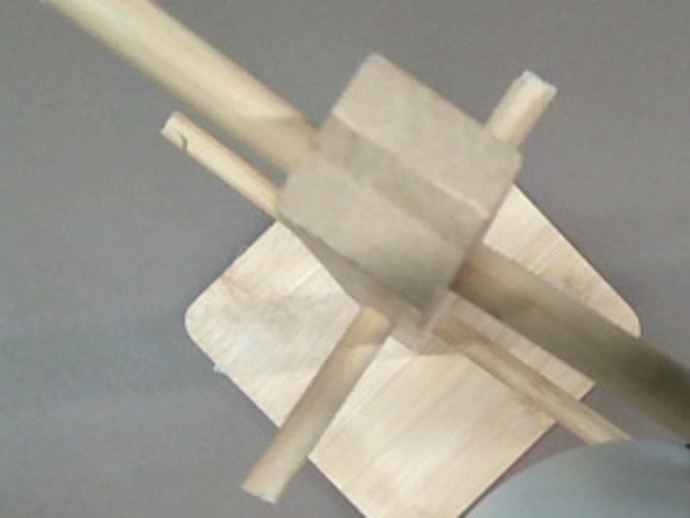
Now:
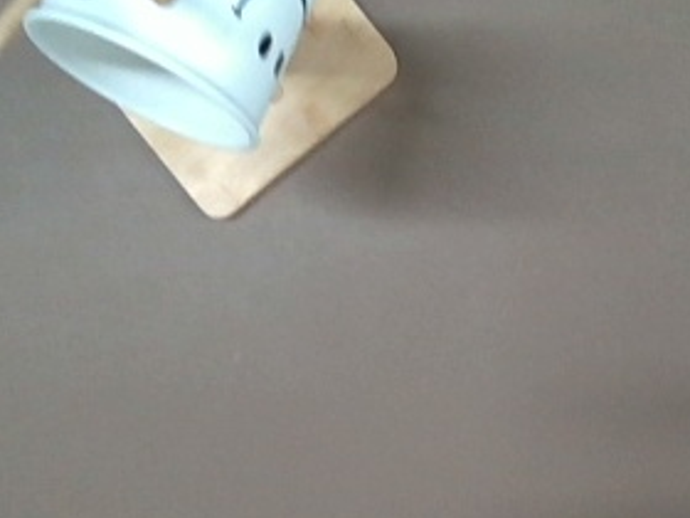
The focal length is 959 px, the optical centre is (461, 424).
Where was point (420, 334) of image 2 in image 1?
out of view
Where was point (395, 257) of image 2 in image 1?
out of view
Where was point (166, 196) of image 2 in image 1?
out of view
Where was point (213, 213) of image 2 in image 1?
out of view
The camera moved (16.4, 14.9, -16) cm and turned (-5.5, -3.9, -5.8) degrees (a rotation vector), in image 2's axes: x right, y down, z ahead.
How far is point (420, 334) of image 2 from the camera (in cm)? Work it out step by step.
In image 1: out of view, so can't triangulate
Estimated depth ≈ 64.0 cm
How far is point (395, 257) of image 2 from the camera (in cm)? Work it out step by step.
In image 1: out of view, so can't triangulate
Estimated depth ≈ 63.3 cm
